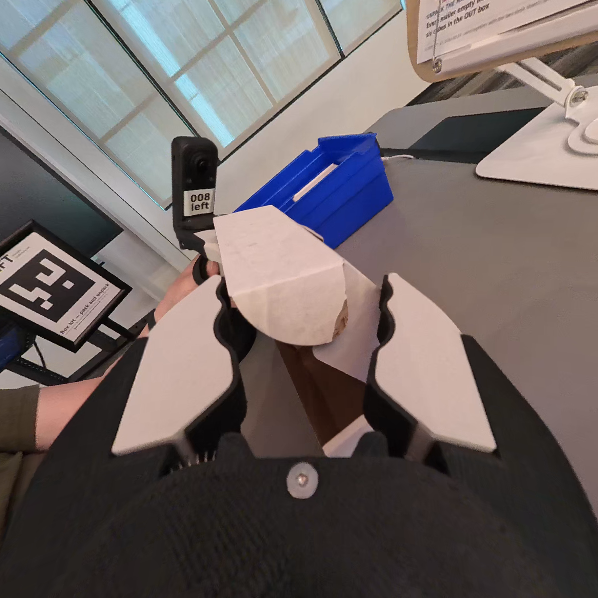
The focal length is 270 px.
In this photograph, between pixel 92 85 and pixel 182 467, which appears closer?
pixel 182 467

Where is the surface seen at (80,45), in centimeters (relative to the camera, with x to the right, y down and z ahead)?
(-164.6, -192.6, 205.5)

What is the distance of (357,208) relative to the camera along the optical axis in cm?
40.5

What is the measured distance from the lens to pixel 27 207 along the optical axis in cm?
116.9

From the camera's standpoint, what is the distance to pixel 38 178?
1147mm

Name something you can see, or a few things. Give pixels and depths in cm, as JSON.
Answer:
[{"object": "framed marker sign", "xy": [48, 285], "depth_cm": 79.8}]

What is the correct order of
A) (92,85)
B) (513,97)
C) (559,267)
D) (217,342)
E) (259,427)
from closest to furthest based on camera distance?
(217,342)
(559,267)
(259,427)
(513,97)
(92,85)

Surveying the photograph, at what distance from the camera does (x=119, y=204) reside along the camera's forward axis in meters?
2.43

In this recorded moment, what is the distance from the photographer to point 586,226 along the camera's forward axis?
0.716 feet

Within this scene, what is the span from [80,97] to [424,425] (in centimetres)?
323.1

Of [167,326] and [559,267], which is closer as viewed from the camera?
[167,326]

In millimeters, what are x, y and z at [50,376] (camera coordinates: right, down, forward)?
(-1460, 451, 1680)

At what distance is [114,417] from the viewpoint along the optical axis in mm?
67

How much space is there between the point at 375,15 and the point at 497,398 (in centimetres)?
363.2

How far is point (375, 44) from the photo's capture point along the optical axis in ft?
8.14

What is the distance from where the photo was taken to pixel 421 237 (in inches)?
12.96

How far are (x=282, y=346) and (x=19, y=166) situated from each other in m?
1.47

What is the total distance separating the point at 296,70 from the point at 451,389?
3.23 m
